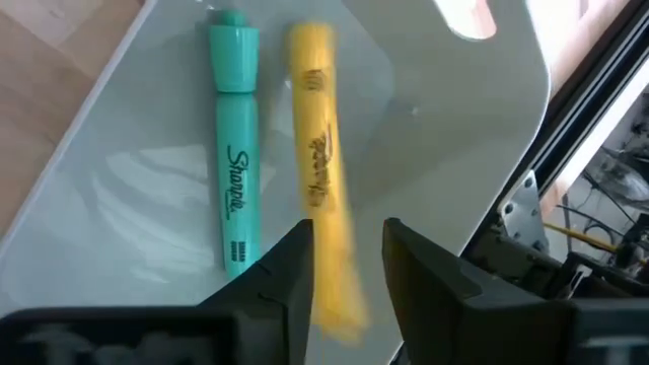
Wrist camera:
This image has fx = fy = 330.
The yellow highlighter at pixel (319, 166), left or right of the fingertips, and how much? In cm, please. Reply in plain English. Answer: The TCP must translate sideways to align with the yellow highlighter at pixel (319, 166), by 1.2 cm left.
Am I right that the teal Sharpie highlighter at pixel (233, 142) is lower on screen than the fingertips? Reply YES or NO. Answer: NO.
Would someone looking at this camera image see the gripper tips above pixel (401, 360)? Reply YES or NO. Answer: YES.
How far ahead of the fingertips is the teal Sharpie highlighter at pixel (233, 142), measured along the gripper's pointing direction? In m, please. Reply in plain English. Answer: The approach-axis offset between the TCP and the teal Sharpie highlighter at pixel (233, 142) is 0.038 m.
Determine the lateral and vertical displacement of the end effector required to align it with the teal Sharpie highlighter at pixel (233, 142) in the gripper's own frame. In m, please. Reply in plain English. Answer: The alignment correction needed for the teal Sharpie highlighter at pixel (233, 142) in the end effector's frame is 0.048 m left and 0.022 m up.
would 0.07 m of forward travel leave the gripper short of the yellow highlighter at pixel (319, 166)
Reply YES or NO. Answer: NO
